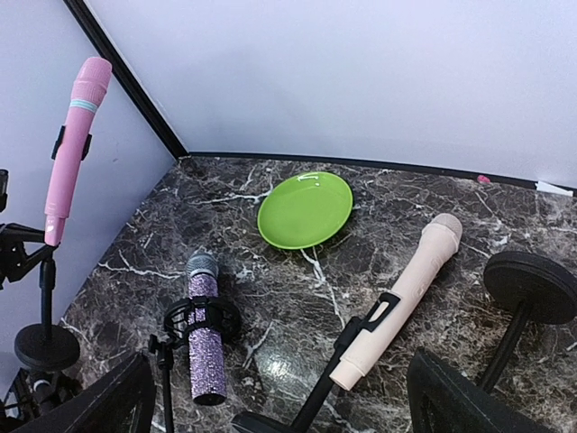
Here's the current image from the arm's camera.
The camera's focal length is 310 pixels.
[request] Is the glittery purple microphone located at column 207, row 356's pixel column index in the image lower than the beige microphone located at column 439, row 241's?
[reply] yes
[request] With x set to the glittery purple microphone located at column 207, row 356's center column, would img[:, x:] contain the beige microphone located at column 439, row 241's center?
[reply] yes
